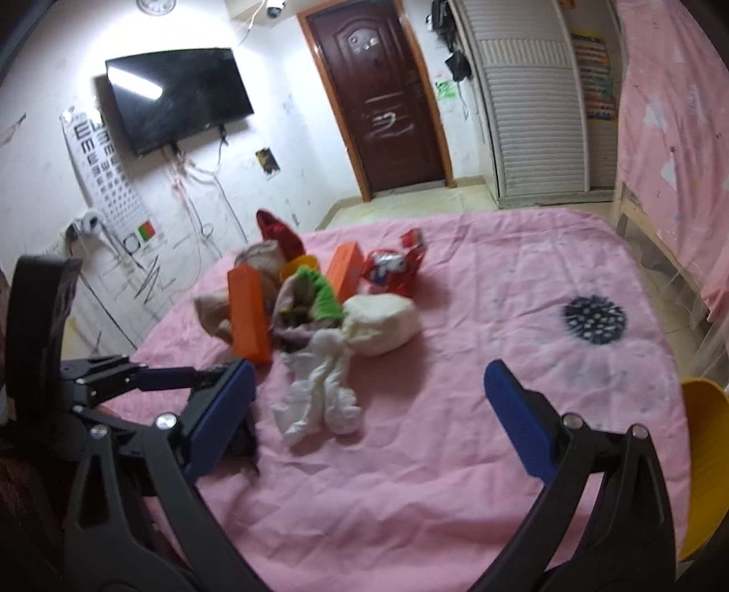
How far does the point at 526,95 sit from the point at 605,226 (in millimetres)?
1758

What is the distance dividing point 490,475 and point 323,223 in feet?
8.115

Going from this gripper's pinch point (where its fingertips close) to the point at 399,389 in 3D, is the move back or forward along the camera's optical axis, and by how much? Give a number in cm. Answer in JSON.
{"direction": "forward", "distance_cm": 3.9}

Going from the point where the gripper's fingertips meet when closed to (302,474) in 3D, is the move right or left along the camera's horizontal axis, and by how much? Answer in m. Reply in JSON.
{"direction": "left", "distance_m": 0.040}

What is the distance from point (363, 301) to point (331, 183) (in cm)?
268.5

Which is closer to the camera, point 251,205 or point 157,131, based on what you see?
point 157,131

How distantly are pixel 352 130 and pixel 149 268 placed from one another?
2.110 meters

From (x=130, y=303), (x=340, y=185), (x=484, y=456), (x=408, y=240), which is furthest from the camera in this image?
(x=340, y=185)

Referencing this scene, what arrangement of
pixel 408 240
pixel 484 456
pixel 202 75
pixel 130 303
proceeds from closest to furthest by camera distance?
1. pixel 484 456
2. pixel 408 240
3. pixel 130 303
4. pixel 202 75

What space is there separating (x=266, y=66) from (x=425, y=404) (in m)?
2.558

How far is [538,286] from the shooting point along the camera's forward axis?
7.64 inches

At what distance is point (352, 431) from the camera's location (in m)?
0.149

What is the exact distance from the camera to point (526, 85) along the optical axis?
124.2 cm

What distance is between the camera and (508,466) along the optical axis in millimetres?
107

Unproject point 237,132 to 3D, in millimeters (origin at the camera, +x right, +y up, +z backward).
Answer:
(-827, 965, -1422)

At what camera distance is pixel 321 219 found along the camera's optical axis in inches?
95.49

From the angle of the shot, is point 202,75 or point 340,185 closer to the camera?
point 202,75

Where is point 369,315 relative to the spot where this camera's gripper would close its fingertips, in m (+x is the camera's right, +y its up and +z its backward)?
(-0.001, 0.019, -0.046)

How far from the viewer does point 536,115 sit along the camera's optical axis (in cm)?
134.9

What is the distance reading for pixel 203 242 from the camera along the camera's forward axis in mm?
1197

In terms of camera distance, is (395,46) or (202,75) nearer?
(202,75)

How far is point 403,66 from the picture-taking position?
1.890m

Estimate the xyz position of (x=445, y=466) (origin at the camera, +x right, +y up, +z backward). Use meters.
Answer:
(0.039, -0.092, -0.119)

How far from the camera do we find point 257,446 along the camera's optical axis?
155 mm

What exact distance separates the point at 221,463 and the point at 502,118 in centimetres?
202.7

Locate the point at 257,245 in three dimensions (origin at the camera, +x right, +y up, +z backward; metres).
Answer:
(-0.117, 0.044, -0.276)

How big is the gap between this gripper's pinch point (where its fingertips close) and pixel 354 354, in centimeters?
7.3
